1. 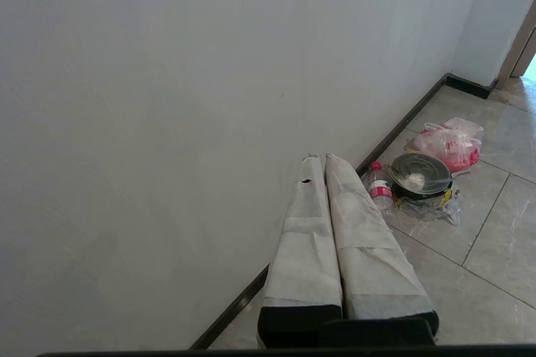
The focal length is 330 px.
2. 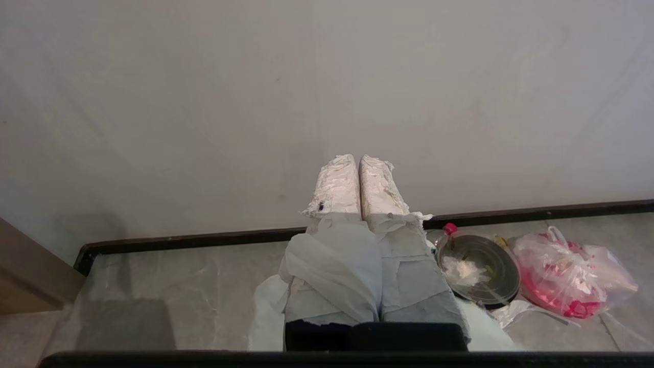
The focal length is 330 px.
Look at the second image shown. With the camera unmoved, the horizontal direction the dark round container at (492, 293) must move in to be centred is left.
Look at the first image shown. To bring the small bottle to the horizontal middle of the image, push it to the left.
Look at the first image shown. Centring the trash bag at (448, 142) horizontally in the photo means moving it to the left.
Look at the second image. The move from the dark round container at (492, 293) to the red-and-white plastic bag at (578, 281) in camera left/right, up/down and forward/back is 179 mm to the right, 25 mm up and 8 mm back.
